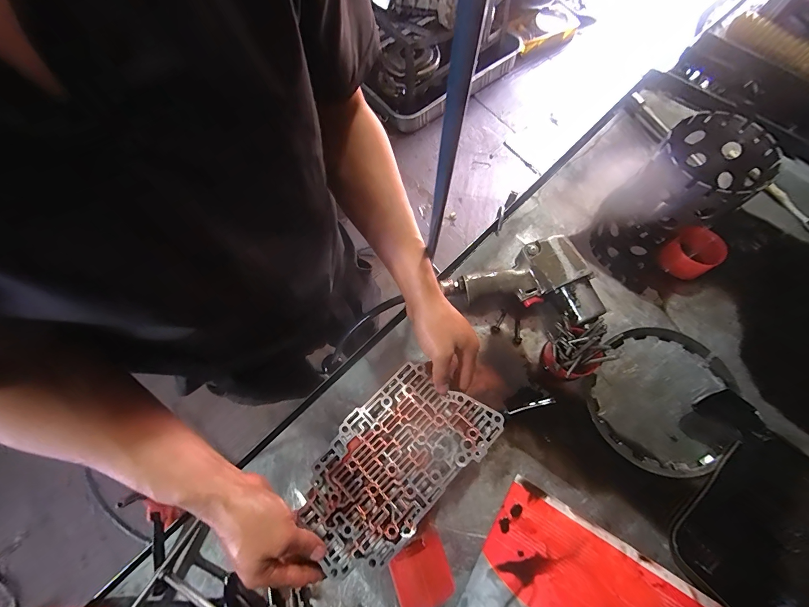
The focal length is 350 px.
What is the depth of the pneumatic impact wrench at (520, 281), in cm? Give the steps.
Edge pixels: (451, 302), (602, 303)
Actual span across the line of sight ~ 21.6 cm
Span in pixels = sqrt((602 - 451)**2 + (303 - 302)**2) = 151 px
Depth = focal length * actual span / span in pixels = 350 * 21.6 / 151 = 50.1 cm
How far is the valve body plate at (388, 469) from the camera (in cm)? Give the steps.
Edge pixels: (478, 400), (323, 573)
Actual span across the line of sight ~ 26.9 cm
Span in pixels = sqrt((478 - 323)**2 + (573 - 400)**2) = 232 px
Depth = focal length * actual span / span in pixels = 350 * 26.9 / 232 = 40.6 cm
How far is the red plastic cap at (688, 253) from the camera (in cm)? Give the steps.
Edge pixels: (662, 270), (719, 236)
Actual span across the line of sight ~ 10.1 cm
Span in pixels = sqrt((719 - 662)**2 + (270 - 236)**2) = 66 px
Depth = focal length * actual span / span in pixels = 350 * 10.1 / 66 = 53.6 cm
